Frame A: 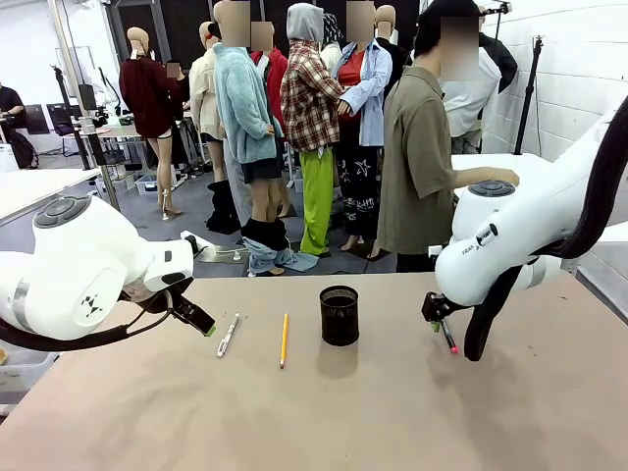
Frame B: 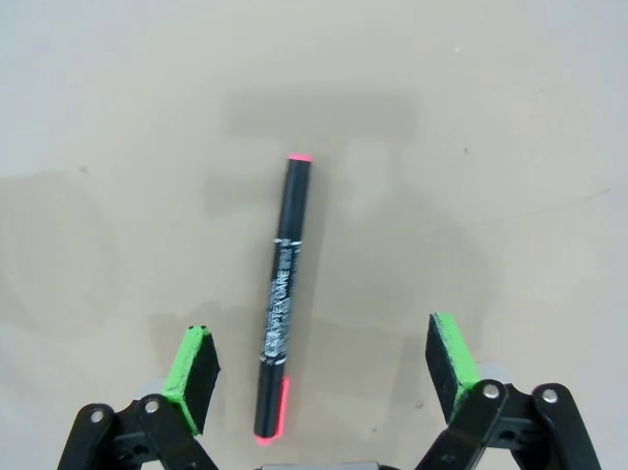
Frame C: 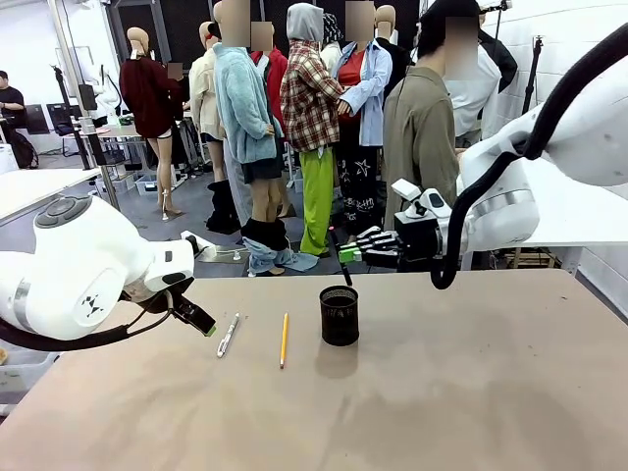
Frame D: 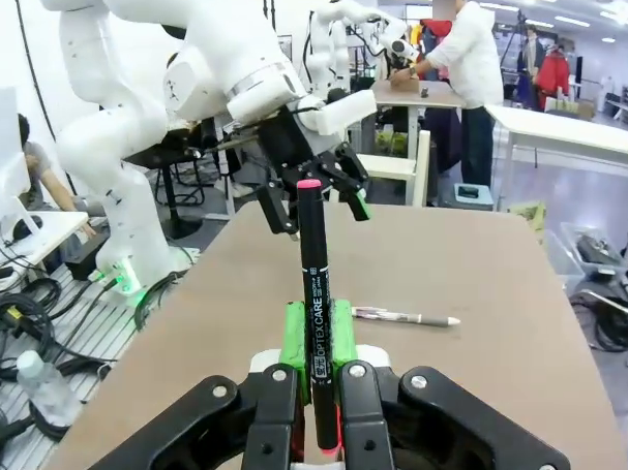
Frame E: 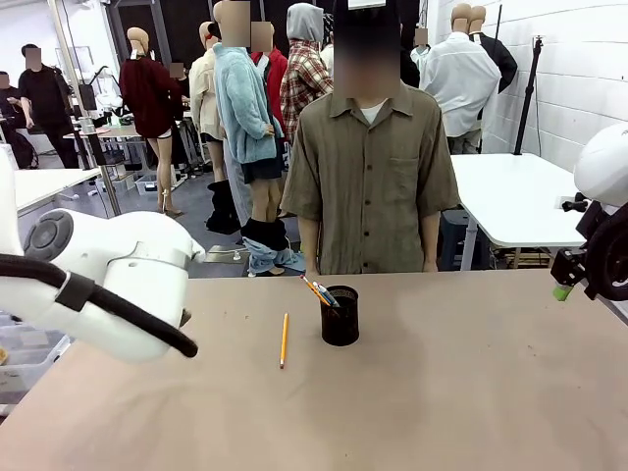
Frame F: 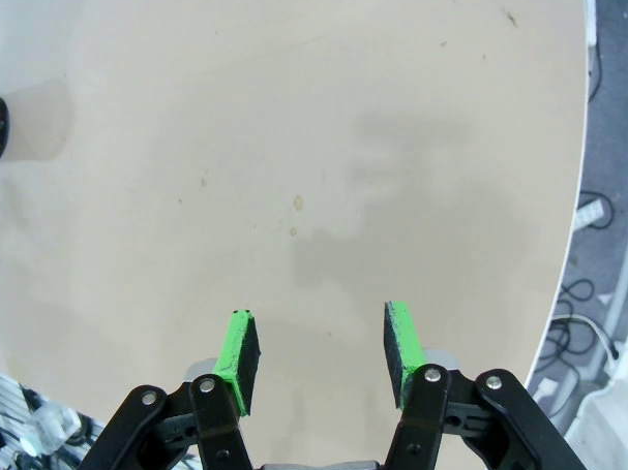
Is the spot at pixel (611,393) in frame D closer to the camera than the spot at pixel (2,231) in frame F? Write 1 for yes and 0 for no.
0
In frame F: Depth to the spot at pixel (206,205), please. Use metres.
0.293 m
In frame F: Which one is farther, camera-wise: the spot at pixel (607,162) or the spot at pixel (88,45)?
the spot at pixel (607,162)
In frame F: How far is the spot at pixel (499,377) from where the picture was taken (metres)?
0.098 m
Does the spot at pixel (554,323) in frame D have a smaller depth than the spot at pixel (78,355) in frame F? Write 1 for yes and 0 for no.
0
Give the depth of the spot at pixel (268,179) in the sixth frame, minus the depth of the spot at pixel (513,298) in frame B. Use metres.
0.122 m
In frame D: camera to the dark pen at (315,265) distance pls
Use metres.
0.123 m
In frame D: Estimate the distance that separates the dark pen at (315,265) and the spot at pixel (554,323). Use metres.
0.454 m
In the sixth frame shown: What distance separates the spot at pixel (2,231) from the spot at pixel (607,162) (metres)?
1.470 m
